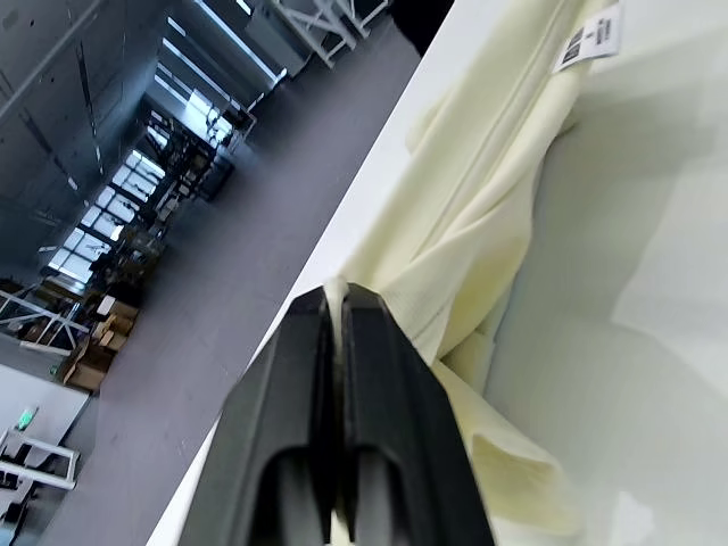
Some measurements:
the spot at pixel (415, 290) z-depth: 120 mm.
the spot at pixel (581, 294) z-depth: 167 mm.
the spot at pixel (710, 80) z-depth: 177 mm.
